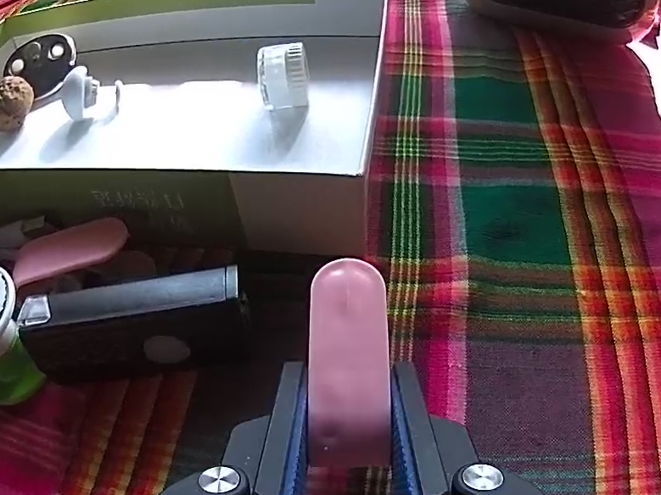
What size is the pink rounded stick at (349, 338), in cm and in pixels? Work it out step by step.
True size ≈ 4.7 cm
Opposite edges: (349, 258), (349, 466)
Size in the image = 466 − 258 = 208 px
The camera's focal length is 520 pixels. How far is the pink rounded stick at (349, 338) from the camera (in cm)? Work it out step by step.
Depth = focal length × true size ÷ size in the image = 520 × 4.7 ÷ 208 = 11.8 cm
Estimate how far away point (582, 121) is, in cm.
21.0
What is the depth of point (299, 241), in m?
0.162
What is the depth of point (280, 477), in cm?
8.0
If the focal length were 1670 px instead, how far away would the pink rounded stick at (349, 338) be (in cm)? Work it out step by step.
Depth = focal length × true size ÷ size in the image = 1670 × 4.7 ÷ 208 = 37.7 cm
